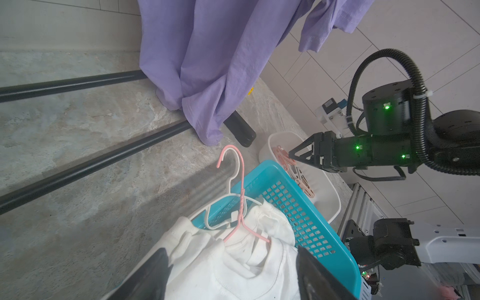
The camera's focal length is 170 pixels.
Approach-axis distance from fingertips to the teal basket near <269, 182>, please.
1: 18.9 inches
2: 4.4 inches
3: 2.1 inches
4: 9.1 inches
4

Determine the left-right offset of the white garment near <245, 268> from the fingertips. Give it in inches.
Right: 0.7 inches

how far left-right is the teal basket relative to the hand
1: left: 3.0 inches
2: right: 3.0 inches
2

